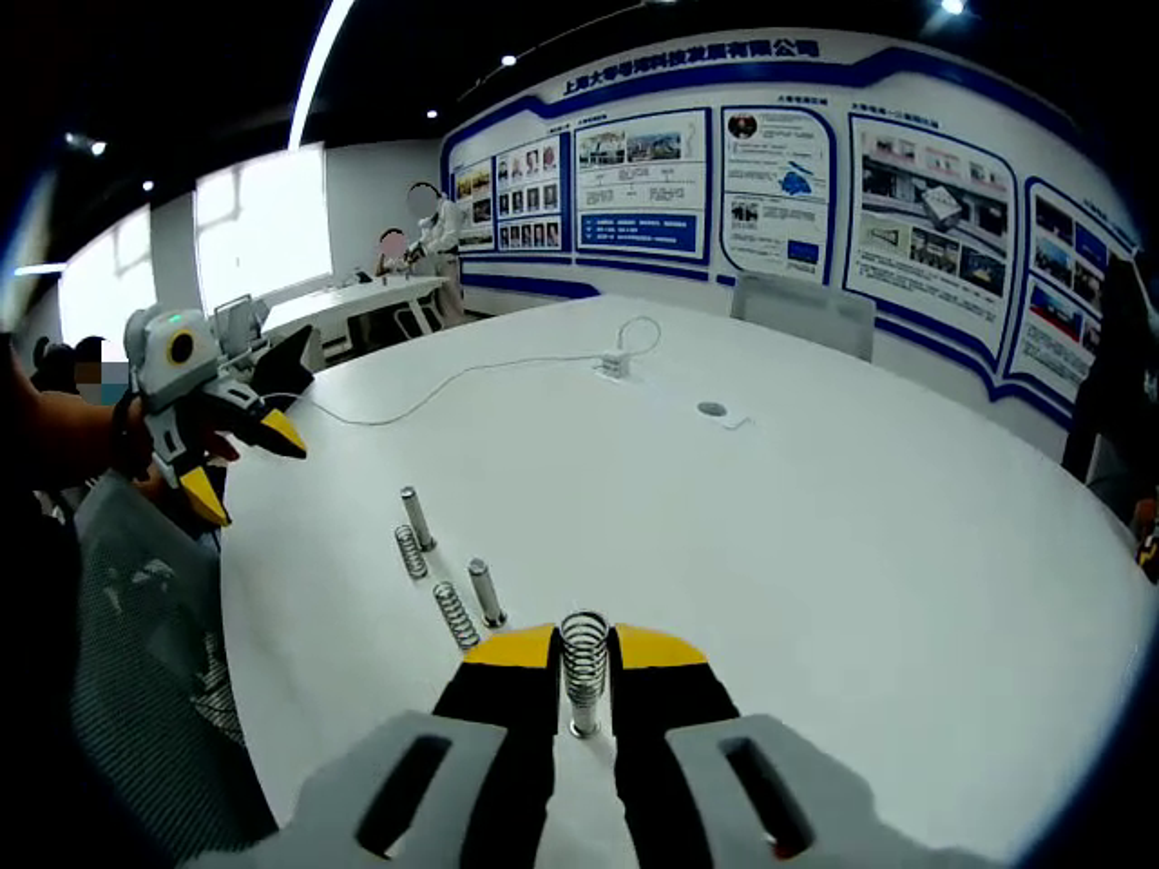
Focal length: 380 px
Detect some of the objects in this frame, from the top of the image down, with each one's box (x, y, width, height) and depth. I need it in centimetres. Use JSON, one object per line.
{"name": "gray mesh chair", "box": [730, 273, 146, 89], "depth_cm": 86.1}
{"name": "white desk", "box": [263, 275, 181, 62], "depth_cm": 168.9}
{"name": "gray mesh chair", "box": [393, 291, 52, 49], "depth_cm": 231.7}
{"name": "white power strip", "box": [598, 349, 34, 31], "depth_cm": 56.1}
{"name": "metal pin", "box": [400, 485, 36, 67], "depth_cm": 26.4}
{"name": "metal pin", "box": [467, 558, 40, 70], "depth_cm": 19.8}

